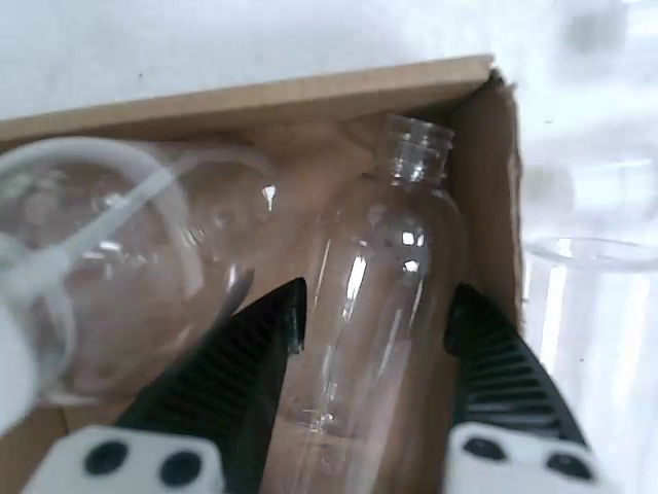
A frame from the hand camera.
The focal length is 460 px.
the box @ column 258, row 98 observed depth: 10.1 centimetres
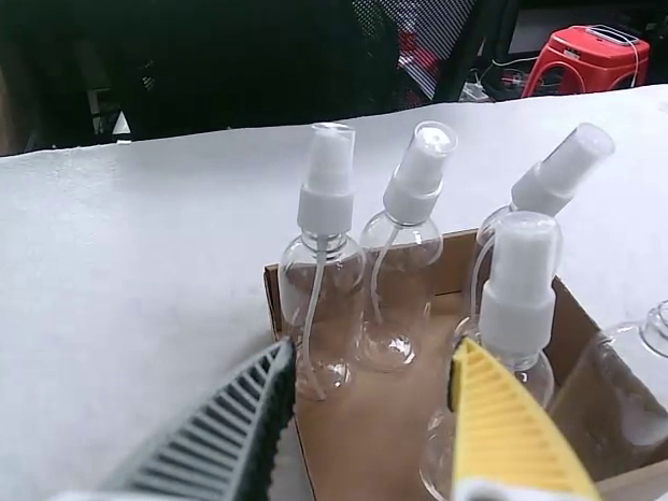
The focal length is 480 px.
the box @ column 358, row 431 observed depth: 26.7 centimetres
